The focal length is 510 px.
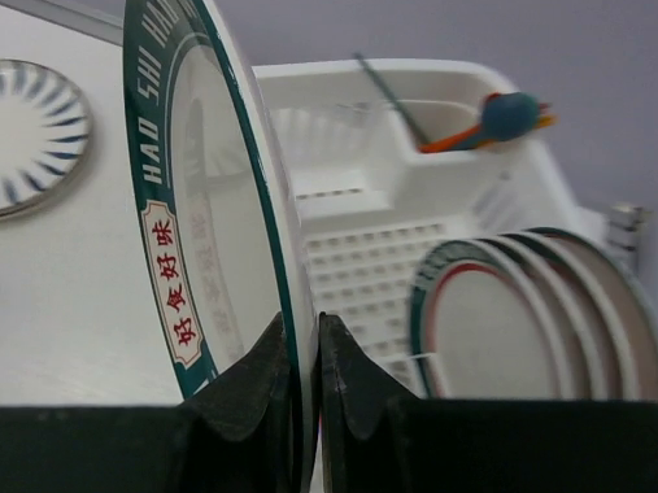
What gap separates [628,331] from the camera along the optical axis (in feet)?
1.134

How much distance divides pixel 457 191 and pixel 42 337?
1.392ft

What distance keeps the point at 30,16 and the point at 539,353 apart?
2.258 feet

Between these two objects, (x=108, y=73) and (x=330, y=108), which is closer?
(x=330, y=108)

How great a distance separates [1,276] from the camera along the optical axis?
1.527ft

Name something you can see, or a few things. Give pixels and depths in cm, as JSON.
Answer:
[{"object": "green-rimmed plate", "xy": [196, 201], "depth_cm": 24.7}, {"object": "rack", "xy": [352, 266], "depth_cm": 53.4}]

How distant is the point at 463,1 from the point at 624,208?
1.152 feet

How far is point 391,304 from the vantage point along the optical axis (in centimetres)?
52.2

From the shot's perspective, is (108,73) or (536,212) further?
(108,73)

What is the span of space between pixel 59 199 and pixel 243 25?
28.6cm

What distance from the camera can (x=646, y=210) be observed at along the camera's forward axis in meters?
0.644

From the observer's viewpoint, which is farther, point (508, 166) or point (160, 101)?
point (508, 166)

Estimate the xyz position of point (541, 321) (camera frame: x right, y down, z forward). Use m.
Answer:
(0.149, 0.052, 0.363)

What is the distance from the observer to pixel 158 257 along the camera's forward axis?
10.57 inches

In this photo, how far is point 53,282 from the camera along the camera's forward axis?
47.2 cm

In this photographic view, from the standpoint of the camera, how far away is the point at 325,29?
0.564 metres

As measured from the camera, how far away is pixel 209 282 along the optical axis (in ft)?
0.834

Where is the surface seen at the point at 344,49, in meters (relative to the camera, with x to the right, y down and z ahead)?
(0.017, -0.222, 0.579)
